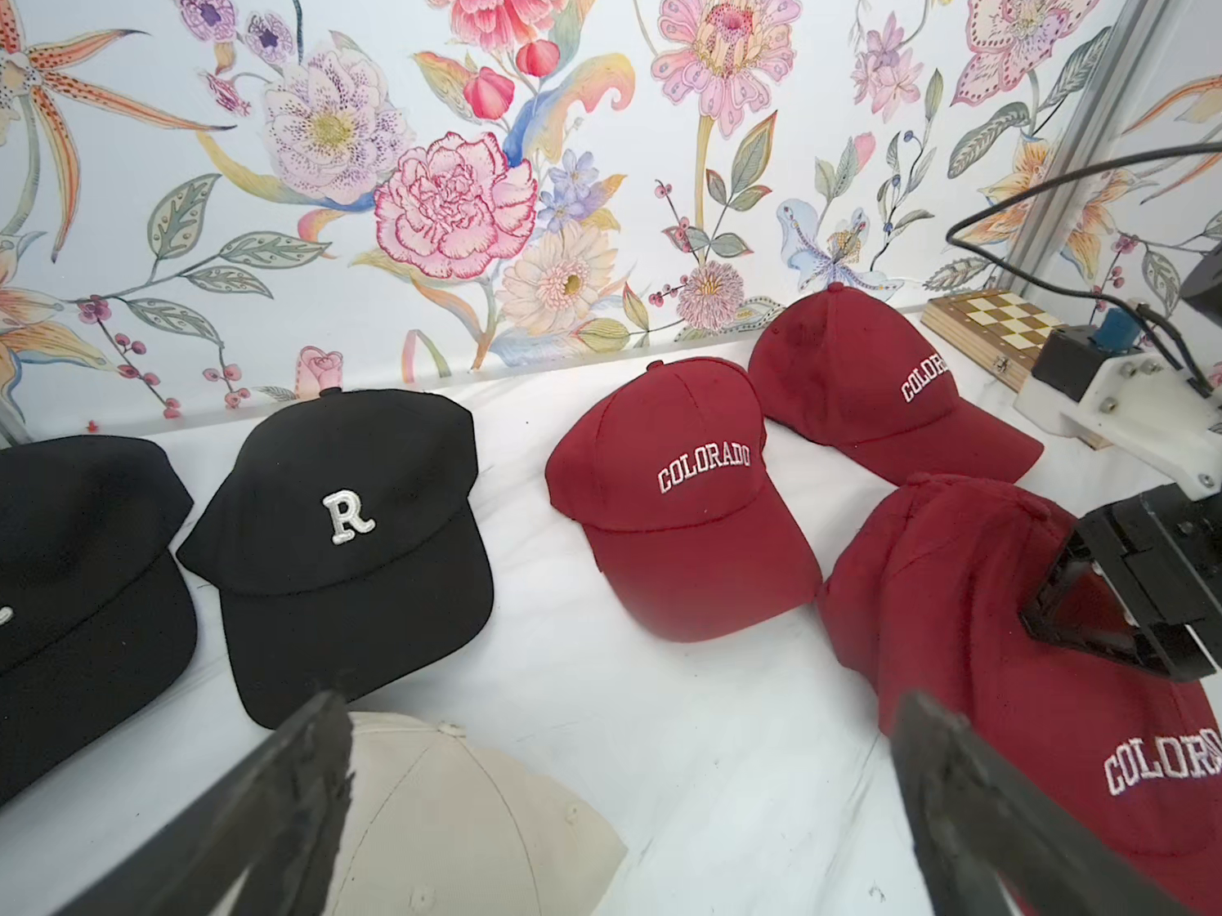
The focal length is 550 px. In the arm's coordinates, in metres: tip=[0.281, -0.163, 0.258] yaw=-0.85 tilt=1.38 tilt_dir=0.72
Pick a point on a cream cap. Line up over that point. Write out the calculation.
Cream cap: at (458, 801)
Spot straight below the gripper: below the picture
Error right in the picture ≈ -0.062 m
Error up in the picture ≈ 0.043 m
Picture right, in the arm's axes = (cos(yaw), sin(yaw)) = (cos(-0.85), sin(-0.85)) = (0.660, -0.751)
Picture up, in the arm's axes = (-sin(yaw), cos(yaw)) = (0.751, 0.660)
Move = error right × picture right + error up × picture up = -0.062 × (0.660, -0.751) + 0.043 × (0.751, 0.660) = (-0.009, 0.075) m
Target = tip + move = (0.281, -0.163) + (-0.009, 0.075) = (0.272, -0.088) m
Distance to move = √((-0.009)² + 0.075²) = 0.076 m
Lined up to begin with (within 0.02 m)? 0.076 ≥ 0.02, so no
